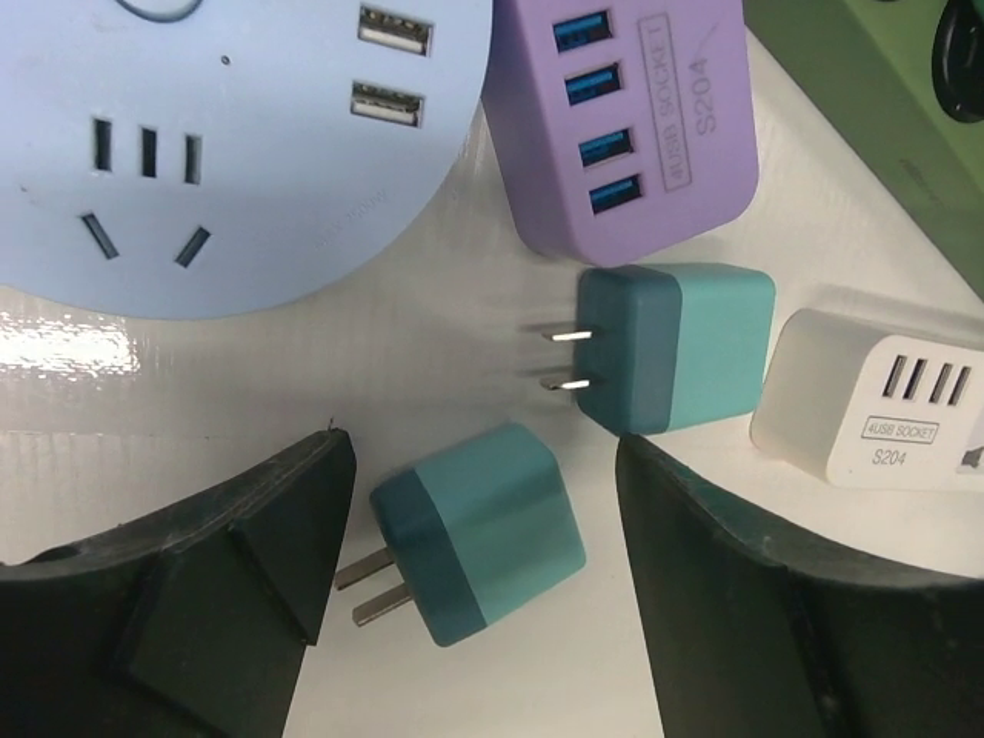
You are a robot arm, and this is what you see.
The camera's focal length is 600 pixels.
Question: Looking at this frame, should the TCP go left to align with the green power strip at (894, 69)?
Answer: No.

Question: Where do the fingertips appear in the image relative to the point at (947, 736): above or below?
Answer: Above.

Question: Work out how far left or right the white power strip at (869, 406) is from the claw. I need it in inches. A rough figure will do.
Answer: Right 4 inches.

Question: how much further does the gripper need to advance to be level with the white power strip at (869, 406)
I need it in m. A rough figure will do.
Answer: 0.02 meters.

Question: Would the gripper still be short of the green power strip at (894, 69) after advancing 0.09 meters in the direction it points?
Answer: No.

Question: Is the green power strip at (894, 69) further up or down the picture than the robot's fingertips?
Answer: Up.

